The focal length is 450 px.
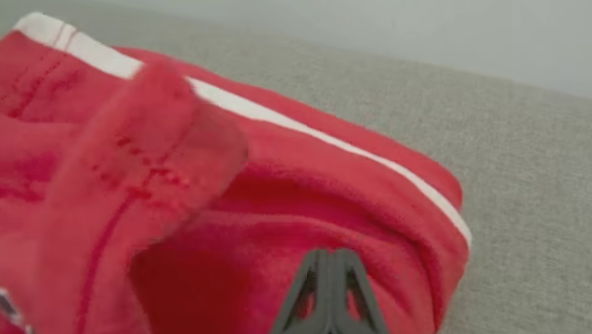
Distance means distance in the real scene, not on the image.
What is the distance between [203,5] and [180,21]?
11.71 inches

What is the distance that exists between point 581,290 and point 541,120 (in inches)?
4.37

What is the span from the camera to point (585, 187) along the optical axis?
187mm

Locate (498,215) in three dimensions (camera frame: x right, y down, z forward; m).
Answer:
(0.081, 0.019, 0.174)

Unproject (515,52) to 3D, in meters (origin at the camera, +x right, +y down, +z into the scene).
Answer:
(0.232, -0.121, 0.467)

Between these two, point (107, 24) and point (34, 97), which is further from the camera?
point (107, 24)

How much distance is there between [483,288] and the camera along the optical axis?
5.83 inches

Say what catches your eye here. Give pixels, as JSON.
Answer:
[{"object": "folded red garment", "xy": [264, 181]}]

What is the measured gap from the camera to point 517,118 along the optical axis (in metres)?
0.23

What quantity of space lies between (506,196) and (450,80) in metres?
0.10

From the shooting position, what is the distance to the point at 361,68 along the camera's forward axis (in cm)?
26.6

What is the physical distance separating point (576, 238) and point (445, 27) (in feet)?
1.20

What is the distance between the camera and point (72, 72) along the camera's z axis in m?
0.14

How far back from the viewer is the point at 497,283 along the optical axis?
15.0 cm

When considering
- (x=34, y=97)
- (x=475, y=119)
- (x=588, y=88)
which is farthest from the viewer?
(x=588, y=88)

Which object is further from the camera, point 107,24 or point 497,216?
point 107,24

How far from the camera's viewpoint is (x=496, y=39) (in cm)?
46.8

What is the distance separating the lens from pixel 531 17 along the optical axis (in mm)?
438
